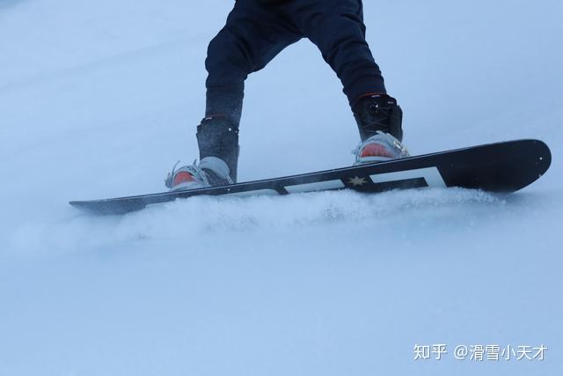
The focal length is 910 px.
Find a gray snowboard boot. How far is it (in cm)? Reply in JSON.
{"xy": [378, 129], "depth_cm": 300.7}
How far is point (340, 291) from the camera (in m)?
2.352
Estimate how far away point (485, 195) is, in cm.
267.3
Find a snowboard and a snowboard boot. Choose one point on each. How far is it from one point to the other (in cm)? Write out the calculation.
Snowboard: at (383, 175), depth ≈ 273.1 cm
Snowboard boot: at (210, 157), depth ≈ 324.6 cm
Difference in the image plane ≈ 56.1 cm
Depth difference = 324.6 − 273.1 = 51.5 cm
Distance = √(difference in the image plane² + depth difference²) = √(56.1² + 51.5²) = 76.2 cm
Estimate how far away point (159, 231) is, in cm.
295.7
